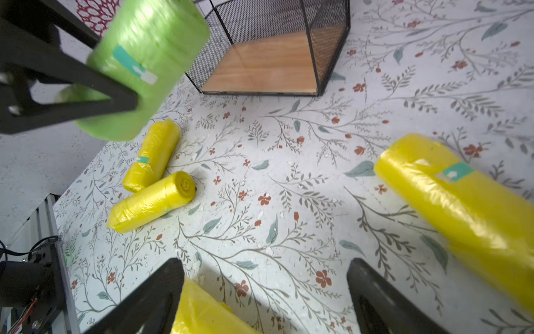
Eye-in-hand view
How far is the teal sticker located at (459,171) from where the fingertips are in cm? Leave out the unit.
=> 15.6
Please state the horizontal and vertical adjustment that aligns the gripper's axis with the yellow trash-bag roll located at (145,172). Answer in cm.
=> left: 20.8, down: 6.8
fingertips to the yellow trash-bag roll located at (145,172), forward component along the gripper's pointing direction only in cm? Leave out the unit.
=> 21.6
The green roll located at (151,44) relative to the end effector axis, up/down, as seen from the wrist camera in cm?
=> up: 10.0
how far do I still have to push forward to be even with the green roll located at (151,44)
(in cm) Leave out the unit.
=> 10.0
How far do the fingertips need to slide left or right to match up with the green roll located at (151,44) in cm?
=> left: 8.7
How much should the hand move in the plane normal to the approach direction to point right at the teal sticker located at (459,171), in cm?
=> right: 14.3, up: 2.1
